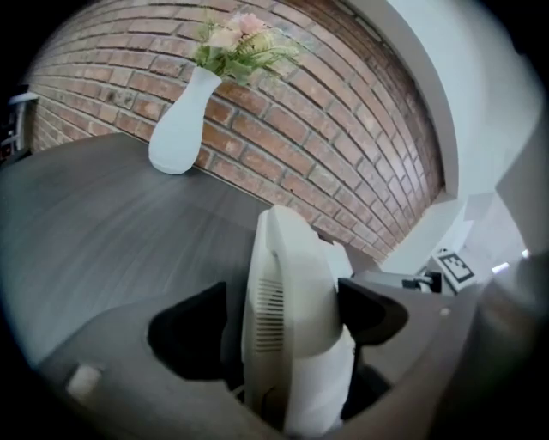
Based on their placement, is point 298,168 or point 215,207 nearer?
point 215,207

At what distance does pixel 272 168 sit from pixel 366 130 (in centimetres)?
32.1

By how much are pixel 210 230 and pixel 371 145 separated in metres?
0.50

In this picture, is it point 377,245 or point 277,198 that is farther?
point 377,245

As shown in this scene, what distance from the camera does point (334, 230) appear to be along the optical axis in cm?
49.4

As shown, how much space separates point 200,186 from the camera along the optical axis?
9.65 inches

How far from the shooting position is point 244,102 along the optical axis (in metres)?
0.24

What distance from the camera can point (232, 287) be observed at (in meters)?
0.13

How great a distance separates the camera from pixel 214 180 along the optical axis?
30.7 cm

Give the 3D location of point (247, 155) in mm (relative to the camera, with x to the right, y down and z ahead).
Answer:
(-78, -165, 309)

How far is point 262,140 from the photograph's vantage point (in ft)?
0.97

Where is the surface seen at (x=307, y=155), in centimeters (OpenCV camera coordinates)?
(8.2, -17.7, 33.1)

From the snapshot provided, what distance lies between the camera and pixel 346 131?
0.997 ft

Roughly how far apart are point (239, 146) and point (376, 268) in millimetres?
768

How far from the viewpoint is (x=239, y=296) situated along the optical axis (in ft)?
0.41

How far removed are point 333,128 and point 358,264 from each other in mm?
459

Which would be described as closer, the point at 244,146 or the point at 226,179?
the point at 244,146

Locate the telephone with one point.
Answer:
(292,318)
